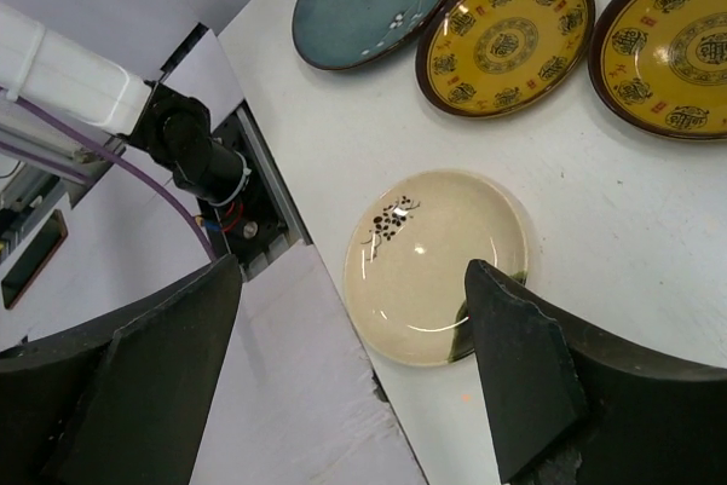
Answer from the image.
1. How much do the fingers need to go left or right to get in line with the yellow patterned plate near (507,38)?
Looks like 11.9 cm to the right.
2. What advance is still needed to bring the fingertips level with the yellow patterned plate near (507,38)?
About 28.9 cm.
